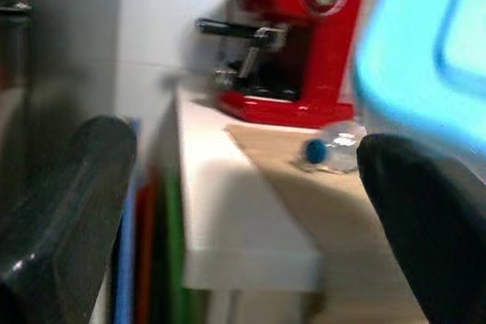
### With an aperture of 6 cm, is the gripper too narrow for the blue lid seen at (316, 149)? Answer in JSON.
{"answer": false}

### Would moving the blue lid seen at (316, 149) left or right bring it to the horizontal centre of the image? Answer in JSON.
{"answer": "left"}

